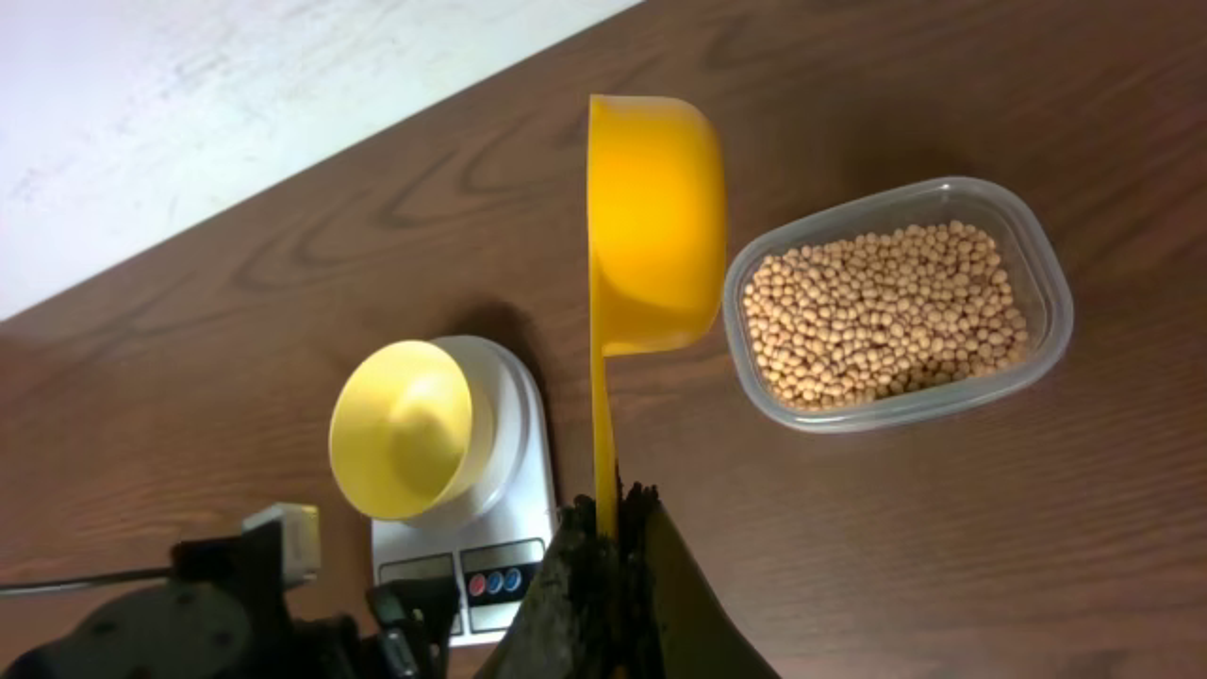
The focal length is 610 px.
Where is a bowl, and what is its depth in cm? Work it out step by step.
Location: (966, 198)
Edge pixels: (865, 199), (927, 416)
Size in the image = √((927 - 865)² + (416 - 199)²) = 226 px
True size ≈ 12.0 cm
Distance = focal length · true size / size in the image = 610 · 12.0 / 226 = 32.4 cm
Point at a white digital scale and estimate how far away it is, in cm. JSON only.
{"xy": [479, 538], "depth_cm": 42.8}
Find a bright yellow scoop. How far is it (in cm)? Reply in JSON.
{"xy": [661, 238], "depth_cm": 10.7}
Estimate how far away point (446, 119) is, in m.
0.591
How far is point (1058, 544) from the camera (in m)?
0.319
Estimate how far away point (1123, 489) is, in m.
0.314
